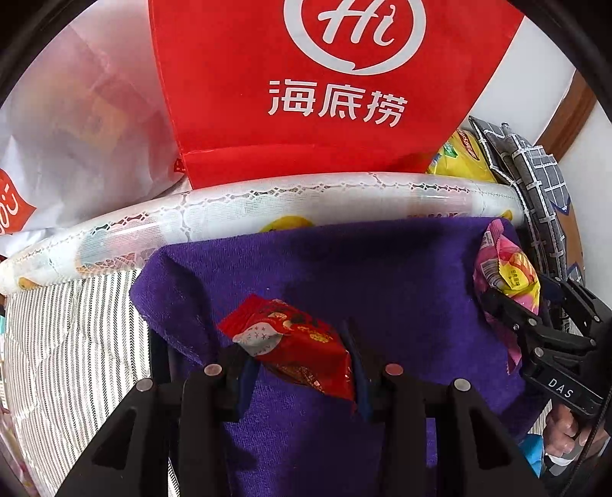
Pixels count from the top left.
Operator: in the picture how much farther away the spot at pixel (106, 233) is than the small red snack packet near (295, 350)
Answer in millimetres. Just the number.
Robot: 24
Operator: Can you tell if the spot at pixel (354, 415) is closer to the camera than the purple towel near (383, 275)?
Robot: yep
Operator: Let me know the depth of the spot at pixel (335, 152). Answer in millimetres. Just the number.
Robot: 165
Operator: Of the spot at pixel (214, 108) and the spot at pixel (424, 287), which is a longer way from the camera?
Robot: spot at pixel (424, 287)
